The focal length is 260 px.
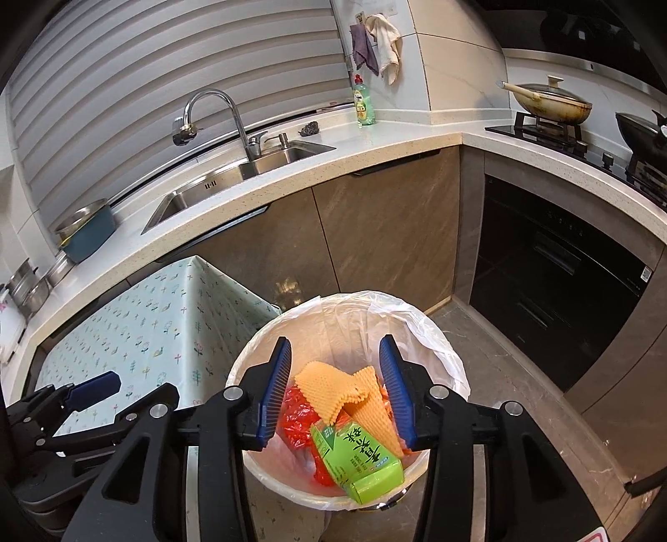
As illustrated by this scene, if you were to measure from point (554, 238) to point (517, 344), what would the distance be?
1.594 ft

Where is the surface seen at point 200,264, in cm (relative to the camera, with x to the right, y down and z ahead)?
(-28.1, -3.3, 48.9)

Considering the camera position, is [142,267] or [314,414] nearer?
[314,414]

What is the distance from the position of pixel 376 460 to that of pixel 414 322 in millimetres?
153

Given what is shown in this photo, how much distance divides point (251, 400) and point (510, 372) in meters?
1.078

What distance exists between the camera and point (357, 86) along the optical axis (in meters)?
0.798

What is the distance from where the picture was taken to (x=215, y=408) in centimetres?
6.8

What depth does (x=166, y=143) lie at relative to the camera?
2.600 feet

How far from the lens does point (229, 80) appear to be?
758 millimetres

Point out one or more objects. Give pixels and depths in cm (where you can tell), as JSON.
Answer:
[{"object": "thin clear plastic bag", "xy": [422, 329]}, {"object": "orange bumpy foam net sheet", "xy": [333, 385]}, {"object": "crumpled red plastic bag", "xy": [298, 418], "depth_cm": 30.7}, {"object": "grey stone floor", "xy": [512, 367], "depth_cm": 81.8}, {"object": "curved silver tap", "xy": [239, 126], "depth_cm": 76.7}, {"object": "shiny metal sink", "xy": [234, 177], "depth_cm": 89.4}]

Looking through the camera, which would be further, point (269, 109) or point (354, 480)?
point (269, 109)

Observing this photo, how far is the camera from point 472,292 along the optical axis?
38.44 inches

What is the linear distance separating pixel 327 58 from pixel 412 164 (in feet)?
2.493

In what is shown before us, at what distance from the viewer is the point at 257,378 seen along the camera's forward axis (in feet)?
0.296

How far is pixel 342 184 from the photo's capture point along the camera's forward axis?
597 mm

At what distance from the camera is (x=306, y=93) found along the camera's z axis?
0.930m

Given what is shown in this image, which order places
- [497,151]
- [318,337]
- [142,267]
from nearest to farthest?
[318,337] → [142,267] → [497,151]

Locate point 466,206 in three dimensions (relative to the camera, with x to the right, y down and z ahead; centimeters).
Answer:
(45.7, -25.7, 79.1)
